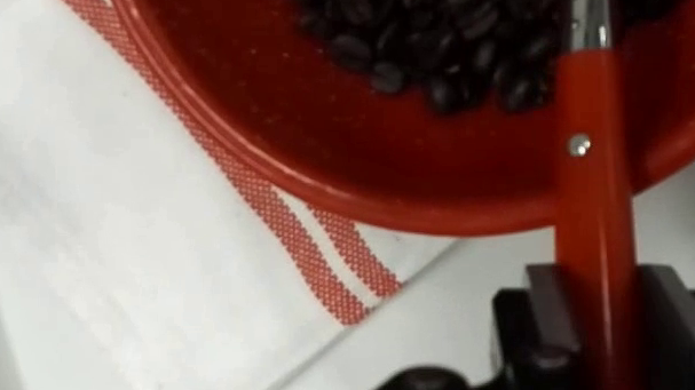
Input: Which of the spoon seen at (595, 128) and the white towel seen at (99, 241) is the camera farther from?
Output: white towel
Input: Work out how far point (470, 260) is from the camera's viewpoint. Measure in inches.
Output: 10.3
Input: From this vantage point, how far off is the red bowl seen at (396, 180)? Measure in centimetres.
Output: 20.4
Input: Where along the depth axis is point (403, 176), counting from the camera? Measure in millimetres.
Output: 206
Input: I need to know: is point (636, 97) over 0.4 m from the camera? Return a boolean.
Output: false
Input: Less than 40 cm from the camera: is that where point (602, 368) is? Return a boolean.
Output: true
